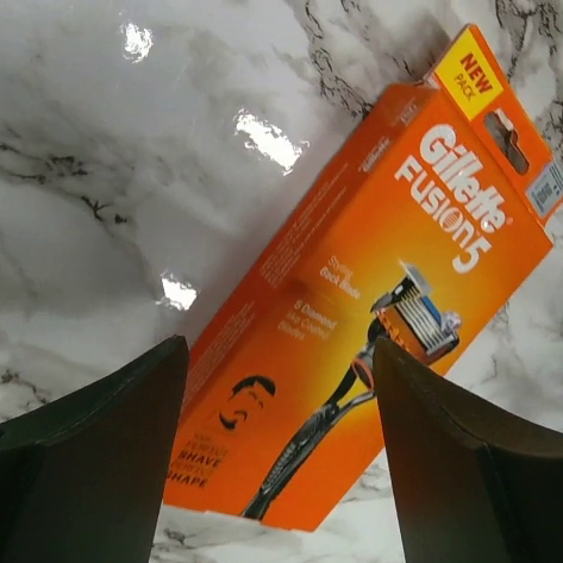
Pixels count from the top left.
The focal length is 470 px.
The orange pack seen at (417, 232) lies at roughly 17.1 cm from the camera.
